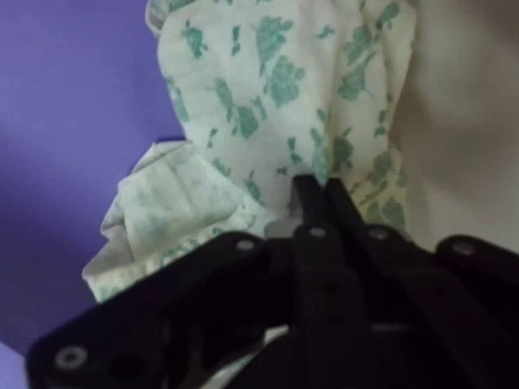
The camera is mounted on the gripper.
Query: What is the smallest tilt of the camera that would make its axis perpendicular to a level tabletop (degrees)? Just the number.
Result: 25
